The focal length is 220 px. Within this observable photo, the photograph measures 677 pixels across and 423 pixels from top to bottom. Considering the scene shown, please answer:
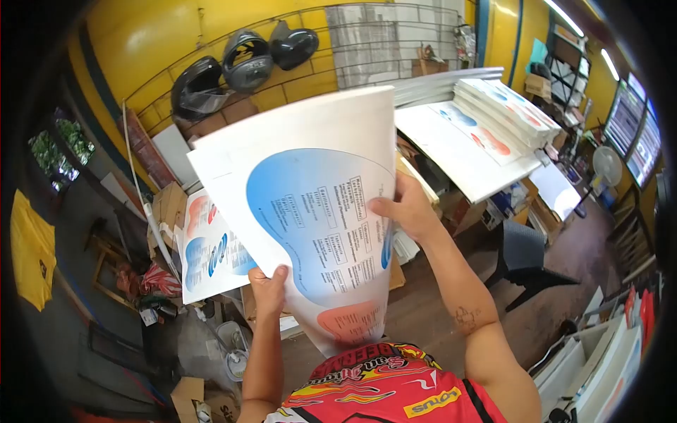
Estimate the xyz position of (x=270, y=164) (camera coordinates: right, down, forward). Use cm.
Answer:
(-7.7, -6.3, 21.8)

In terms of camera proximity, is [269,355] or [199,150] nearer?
[199,150]

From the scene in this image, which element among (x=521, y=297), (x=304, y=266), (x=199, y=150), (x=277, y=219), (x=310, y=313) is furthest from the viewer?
(x=521, y=297)

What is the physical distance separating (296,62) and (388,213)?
3.272ft

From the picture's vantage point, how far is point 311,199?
248 mm

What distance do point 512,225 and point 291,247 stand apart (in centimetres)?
138.1

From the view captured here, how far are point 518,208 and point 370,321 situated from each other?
1628 millimetres

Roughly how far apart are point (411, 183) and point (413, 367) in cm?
27.3

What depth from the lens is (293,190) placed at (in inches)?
9.49

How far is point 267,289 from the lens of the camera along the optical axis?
1.111 feet

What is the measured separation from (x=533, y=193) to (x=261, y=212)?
2.017 metres

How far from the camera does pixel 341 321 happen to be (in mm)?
440

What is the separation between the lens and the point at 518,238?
0.976 m

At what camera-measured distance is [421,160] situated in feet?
4.158

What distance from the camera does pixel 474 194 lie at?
854 millimetres

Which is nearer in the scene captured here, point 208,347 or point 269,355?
point 269,355

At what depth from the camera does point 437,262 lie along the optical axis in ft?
1.021

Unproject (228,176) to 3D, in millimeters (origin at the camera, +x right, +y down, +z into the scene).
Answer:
(-134, -54, 225)

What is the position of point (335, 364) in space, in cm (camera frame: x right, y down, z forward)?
(-1.2, 26.8, 34.4)

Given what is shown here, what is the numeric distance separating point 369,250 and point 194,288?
0.885 m

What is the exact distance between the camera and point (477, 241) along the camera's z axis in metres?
1.207

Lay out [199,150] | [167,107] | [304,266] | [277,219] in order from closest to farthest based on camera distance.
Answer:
[199,150]
[277,219]
[304,266]
[167,107]
